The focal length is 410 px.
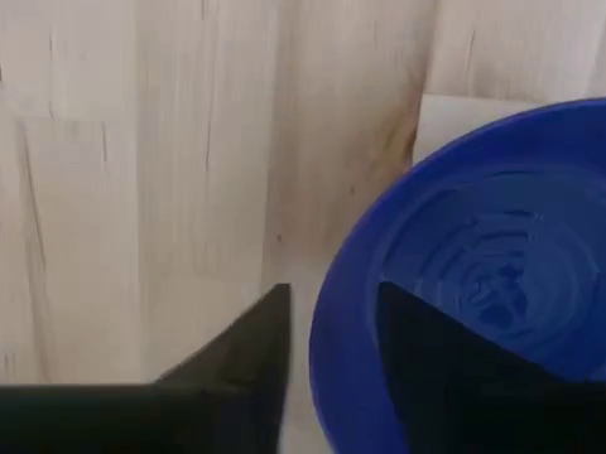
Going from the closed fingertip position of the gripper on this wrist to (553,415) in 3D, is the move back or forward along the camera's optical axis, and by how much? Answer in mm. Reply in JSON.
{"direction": "back", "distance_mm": 64}

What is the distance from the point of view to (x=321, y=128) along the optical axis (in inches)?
5.21

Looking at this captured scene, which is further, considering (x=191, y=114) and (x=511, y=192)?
(x=191, y=114)

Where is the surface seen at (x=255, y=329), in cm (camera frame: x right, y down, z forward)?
(-0.9, 1.9, 7.5)

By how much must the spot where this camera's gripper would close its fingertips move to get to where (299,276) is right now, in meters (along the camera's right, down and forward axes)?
(-0.010, -0.002, 0.037)

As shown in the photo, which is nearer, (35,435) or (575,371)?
(35,435)

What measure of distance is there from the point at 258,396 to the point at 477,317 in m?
0.091

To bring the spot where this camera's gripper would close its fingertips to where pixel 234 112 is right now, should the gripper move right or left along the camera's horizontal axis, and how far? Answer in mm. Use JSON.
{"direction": "left", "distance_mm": 32}

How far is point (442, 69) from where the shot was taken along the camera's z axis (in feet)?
0.405

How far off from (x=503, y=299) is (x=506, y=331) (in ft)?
0.037

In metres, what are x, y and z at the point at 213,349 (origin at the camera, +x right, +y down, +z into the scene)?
(-0.015, 0.020, 0.068)

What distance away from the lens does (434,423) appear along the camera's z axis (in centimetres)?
7.3

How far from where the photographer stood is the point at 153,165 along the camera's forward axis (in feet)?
0.471

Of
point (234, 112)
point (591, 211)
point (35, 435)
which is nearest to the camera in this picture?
point (35, 435)

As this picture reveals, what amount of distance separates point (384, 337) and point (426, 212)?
0.126 ft

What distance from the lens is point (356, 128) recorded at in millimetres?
131

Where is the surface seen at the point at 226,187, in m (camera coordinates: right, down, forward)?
(-0.026, -0.014, 0.142)

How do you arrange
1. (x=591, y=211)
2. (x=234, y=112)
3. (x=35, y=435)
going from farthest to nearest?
1. (x=234, y=112)
2. (x=591, y=211)
3. (x=35, y=435)

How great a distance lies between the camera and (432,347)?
73mm

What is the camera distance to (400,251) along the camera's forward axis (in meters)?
0.117

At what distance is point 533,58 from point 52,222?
172 mm

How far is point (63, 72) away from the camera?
13.9 centimetres

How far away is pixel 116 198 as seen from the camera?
5.84 inches

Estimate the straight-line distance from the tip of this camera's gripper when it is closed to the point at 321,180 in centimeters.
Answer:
4.4

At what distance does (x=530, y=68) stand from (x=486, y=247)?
0.054 m

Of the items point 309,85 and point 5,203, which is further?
point 5,203

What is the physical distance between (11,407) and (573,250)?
0.132 metres
